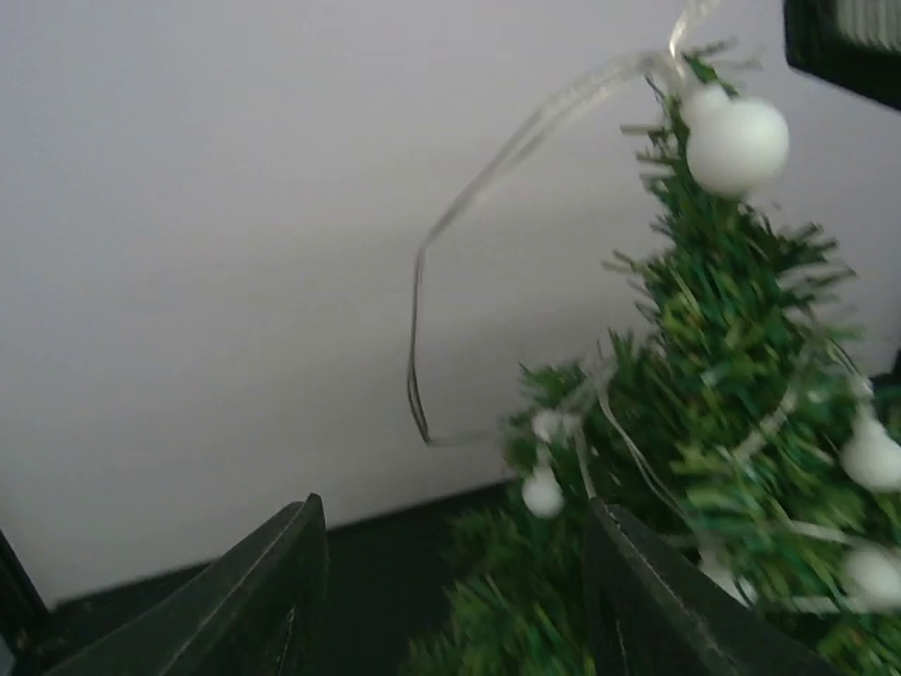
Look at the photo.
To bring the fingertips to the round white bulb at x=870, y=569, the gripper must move 4.5 inches right, 2.0 inches down and 1.5 inches forward.
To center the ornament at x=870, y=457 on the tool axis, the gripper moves 4.6 inches right and 0.9 inches down.
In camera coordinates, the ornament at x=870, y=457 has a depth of 6.0 inches.
